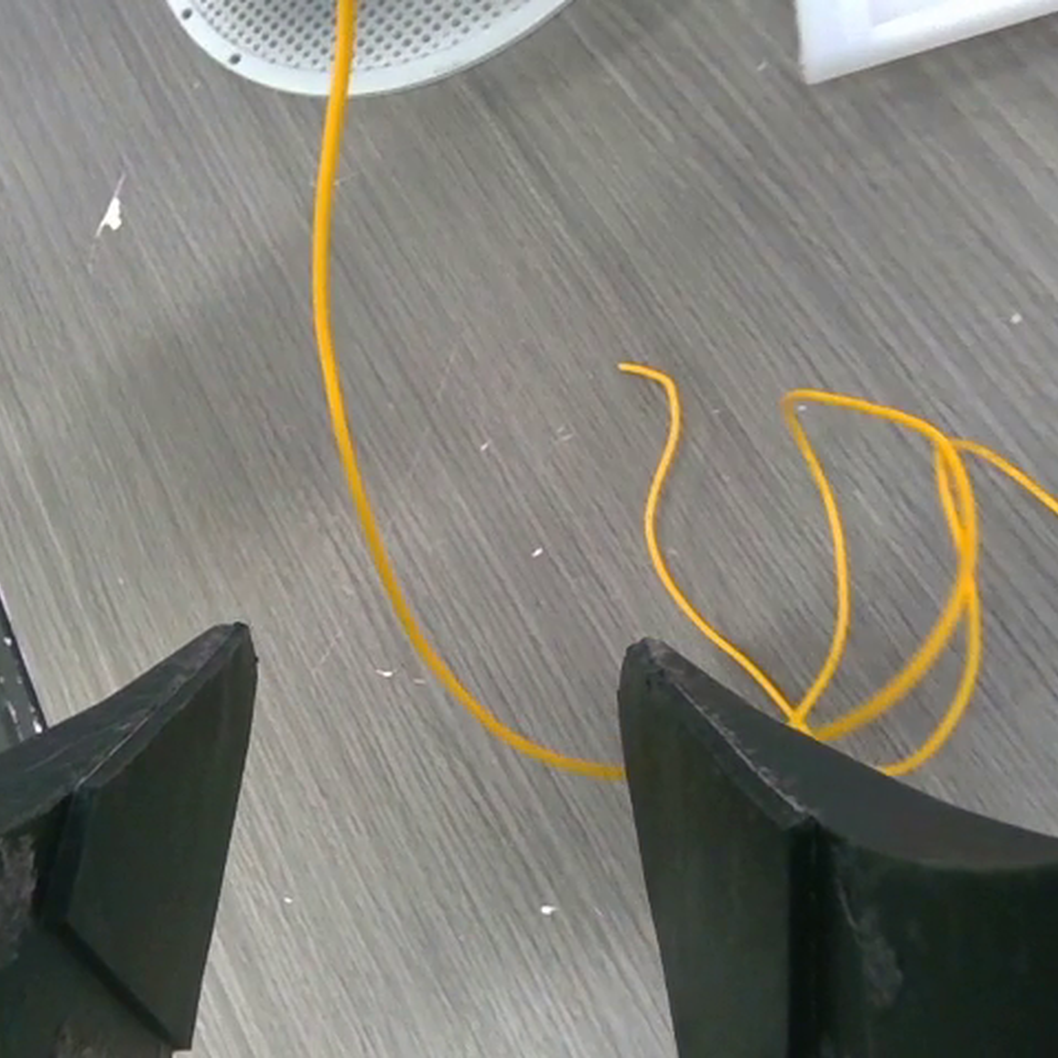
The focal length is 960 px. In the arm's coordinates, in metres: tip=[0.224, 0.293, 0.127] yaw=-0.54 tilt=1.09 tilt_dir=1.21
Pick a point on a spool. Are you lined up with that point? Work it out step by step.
Spool: pixel (402, 42)
Going straight down, the gripper lands at: (579, 683)
Error right in the image ≈ -0.047 m
Error up in the image ≈ 0.198 m
Image right, in the arm's axes = (cos(yaw), sin(yaw)) = (cos(-0.54), sin(-0.54)) = (0.858, -0.514)
Image up, in the arm's axes = (-sin(yaw), cos(yaw)) = (0.514, 0.858)
Move = error right × image right + error up × image up = -0.047 × (0.858, -0.514) + 0.198 × (0.514, 0.858) = (0.061, 0.194) m
New position = tip + move = (0.224, 0.293) + (0.061, 0.194) = (0.285, 0.487) m
Length of the move = √(0.061² + 0.194²) = 0.203 m
Lined up (within 0.02 m)? 0.203 ≥ 0.02, so no
